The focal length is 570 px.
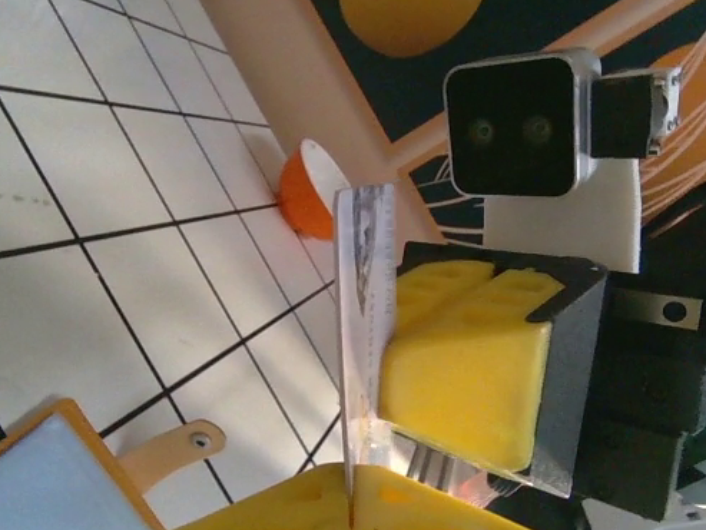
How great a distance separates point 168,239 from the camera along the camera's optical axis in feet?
1.292

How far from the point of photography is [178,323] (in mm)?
359

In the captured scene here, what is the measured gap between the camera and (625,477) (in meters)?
0.156

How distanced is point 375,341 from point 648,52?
62.4 cm

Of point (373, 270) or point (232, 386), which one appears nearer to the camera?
point (373, 270)

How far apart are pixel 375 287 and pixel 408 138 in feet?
2.026

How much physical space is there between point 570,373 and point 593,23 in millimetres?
608

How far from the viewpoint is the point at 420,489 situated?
0.262 ft

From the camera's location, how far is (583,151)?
171mm

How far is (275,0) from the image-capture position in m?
0.719

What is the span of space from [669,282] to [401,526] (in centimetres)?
13.2

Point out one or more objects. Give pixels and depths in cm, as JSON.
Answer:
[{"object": "card", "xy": [364, 314], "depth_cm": 10.6}]

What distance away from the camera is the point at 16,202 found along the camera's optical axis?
290mm

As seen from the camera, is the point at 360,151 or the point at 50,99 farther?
the point at 360,151

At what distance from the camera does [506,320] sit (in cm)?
12.6

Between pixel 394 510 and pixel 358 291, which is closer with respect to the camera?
pixel 394 510

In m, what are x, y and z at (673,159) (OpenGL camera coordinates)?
(0.339, 0.111, -0.609)

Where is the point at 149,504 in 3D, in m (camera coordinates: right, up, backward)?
(-0.100, -0.118, -0.269)
